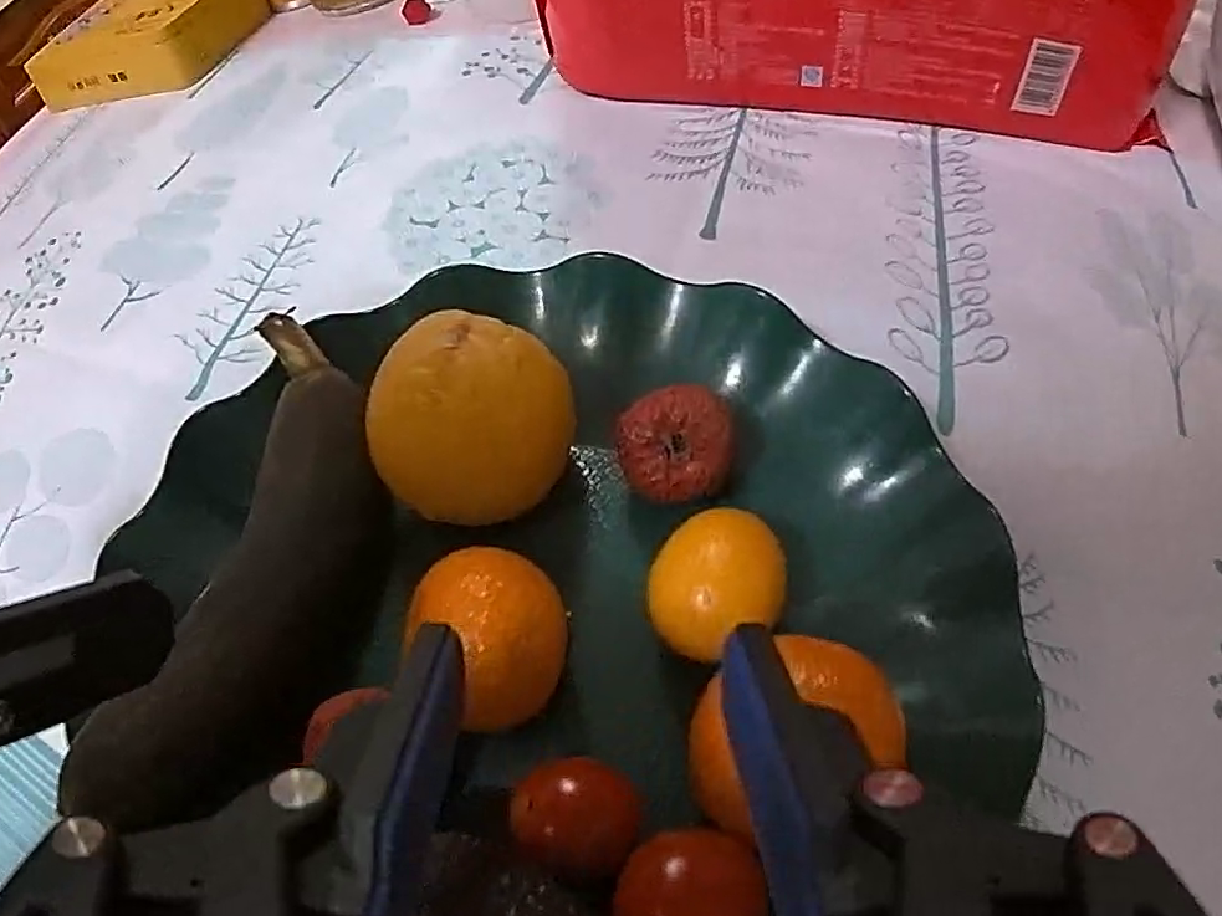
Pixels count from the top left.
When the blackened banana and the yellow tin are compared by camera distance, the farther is the yellow tin.
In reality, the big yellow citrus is 50 millimeters wide.
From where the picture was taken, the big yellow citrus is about 170 millimeters away.
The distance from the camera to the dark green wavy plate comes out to 186 millimeters.
